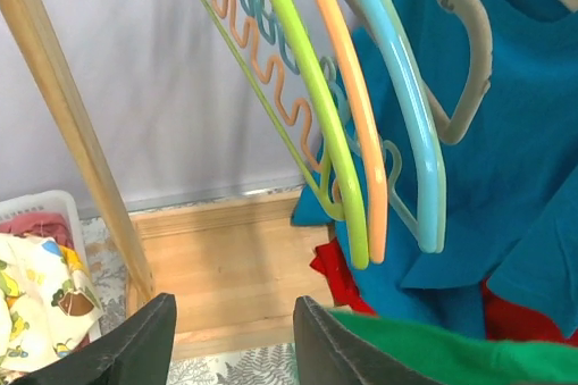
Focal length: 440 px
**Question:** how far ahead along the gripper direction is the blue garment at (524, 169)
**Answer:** roughly 24.1 centimeters

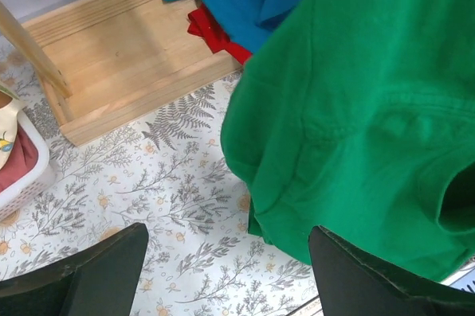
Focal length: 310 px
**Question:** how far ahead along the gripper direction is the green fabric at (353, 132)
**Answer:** roughly 3.4 centimeters

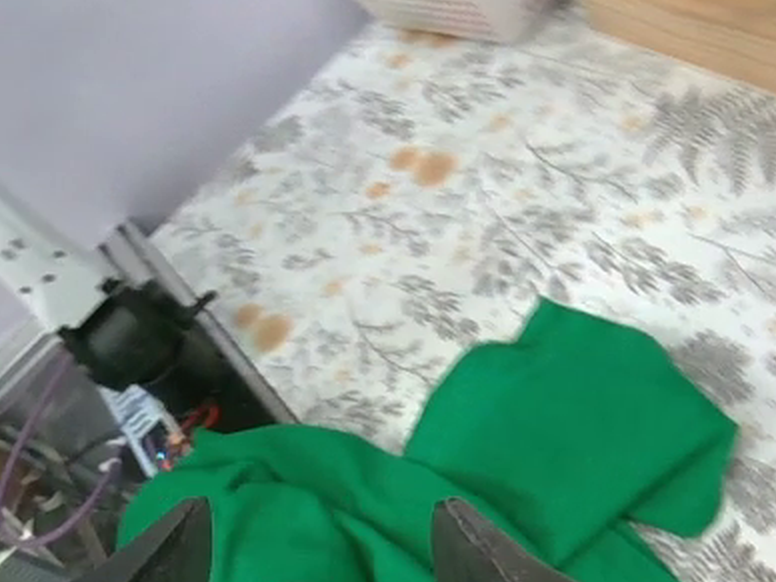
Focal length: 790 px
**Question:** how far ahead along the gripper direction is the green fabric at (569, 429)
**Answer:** roughly 21.0 centimeters

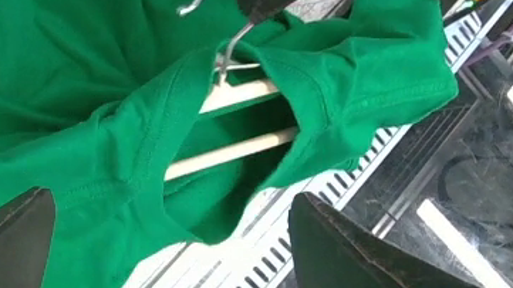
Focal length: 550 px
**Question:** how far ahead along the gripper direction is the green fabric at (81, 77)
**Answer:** roughly 22.2 centimeters

